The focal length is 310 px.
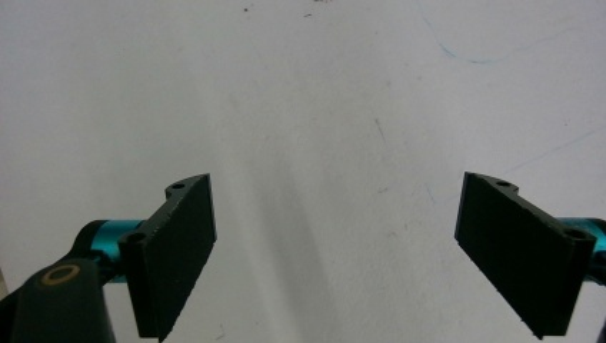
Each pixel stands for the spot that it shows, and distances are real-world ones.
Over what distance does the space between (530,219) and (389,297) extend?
13.3 centimetres

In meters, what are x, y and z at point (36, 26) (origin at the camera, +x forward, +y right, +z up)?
(0.192, -0.165, 0.091)

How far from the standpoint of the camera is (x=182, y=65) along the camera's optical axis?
0.20 metres

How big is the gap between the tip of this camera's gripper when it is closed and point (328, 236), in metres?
0.09

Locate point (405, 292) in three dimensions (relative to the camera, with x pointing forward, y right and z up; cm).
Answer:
(19.0, 6.4, -7.4)

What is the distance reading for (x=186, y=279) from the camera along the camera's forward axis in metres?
0.08

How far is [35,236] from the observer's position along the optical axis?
0.584 ft

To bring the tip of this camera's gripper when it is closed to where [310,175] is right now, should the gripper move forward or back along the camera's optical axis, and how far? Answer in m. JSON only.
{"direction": "forward", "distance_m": 0.083}

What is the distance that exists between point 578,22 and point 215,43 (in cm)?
25.7

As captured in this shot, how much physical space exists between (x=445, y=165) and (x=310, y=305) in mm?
123

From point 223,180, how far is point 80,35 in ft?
0.42

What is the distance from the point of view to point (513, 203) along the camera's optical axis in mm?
79

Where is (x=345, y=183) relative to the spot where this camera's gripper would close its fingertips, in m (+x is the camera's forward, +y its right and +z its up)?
(0.084, 0.018, 0.001)

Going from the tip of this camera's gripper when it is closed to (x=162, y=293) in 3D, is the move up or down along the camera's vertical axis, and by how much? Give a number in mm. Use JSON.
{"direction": "down", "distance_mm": 18}

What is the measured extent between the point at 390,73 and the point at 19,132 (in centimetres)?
23.3

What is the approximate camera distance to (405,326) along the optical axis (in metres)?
0.19

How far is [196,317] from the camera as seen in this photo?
7.09 inches

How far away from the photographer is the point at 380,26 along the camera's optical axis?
0.689ft

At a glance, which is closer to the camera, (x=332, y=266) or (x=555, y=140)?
(x=332, y=266)

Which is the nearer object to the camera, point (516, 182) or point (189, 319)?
point (189, 319)

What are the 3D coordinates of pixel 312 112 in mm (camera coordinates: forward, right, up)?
(200, 7, 39)

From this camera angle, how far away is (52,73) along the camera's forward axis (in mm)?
190

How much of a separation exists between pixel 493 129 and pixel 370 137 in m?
0.09

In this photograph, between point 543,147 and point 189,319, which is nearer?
point 189,319

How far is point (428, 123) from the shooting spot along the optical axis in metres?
0.20
